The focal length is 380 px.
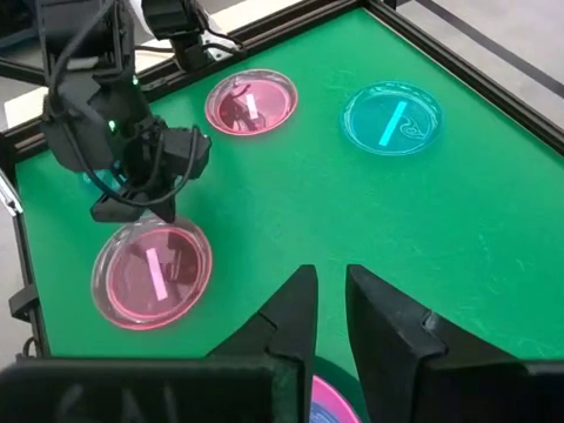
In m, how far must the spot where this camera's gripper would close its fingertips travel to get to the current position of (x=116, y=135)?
0.322

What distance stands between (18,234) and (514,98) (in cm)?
77.4

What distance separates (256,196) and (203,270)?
130 millimetres

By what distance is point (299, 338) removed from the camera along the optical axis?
0.065 metres

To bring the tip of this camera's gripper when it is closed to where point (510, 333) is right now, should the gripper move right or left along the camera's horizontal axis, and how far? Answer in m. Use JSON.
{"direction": "right", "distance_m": 0.237}

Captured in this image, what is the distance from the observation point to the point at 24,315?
51.0cm

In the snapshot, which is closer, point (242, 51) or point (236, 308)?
point (236, 308)

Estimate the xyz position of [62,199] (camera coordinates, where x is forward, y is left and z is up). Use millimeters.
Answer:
(599, 340, 19)

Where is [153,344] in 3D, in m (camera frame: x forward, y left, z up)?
(0.457, 0.153, -0.159)

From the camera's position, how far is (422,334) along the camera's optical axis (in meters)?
0.065

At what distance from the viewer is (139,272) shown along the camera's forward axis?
51.0 centimetres

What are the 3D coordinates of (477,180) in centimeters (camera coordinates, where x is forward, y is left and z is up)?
(51.7, -26.9, 4.3)

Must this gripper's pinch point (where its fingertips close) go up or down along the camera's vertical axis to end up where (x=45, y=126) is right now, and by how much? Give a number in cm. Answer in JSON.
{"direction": "up", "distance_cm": 9.2}

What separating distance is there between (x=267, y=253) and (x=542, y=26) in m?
2.171

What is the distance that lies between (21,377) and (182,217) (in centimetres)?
52.4

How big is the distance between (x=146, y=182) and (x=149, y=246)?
133 millimetres

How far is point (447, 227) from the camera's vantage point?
487mm

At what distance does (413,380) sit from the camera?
60mm

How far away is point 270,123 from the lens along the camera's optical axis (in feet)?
2.047

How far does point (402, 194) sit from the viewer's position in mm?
522

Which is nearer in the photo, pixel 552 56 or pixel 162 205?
pixel 162 205

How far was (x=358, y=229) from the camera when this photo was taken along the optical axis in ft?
1.650

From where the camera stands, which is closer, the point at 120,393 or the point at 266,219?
the point at 120,393

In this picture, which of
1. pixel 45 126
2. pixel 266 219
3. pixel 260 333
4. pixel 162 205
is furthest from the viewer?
pixel 266 219

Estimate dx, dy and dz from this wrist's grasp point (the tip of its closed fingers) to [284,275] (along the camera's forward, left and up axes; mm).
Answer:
(374, 9, -62)

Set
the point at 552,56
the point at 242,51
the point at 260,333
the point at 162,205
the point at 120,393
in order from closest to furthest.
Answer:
the point at 120,393, the point at 260,333, the point at 162,205, the point at 242,51, the point at 552,56

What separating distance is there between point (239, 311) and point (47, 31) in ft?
1.133
